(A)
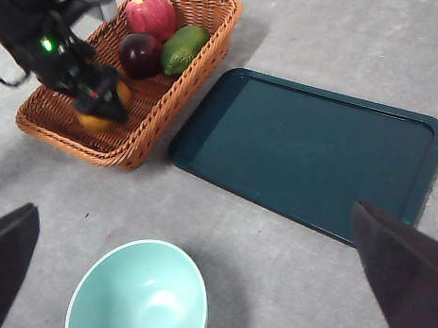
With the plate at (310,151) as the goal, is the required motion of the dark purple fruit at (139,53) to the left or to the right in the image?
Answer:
Right
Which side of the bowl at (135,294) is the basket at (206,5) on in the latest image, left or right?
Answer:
Right
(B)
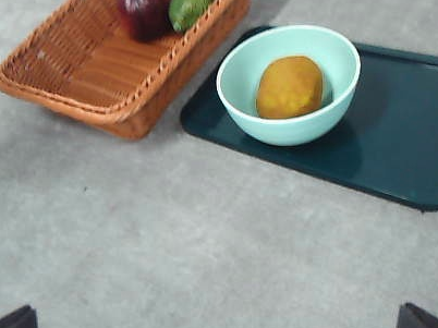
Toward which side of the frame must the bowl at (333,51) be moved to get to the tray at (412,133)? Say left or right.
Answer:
Right
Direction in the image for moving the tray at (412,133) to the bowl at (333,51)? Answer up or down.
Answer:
Up
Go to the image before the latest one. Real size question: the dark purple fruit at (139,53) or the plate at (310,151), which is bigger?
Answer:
The plate
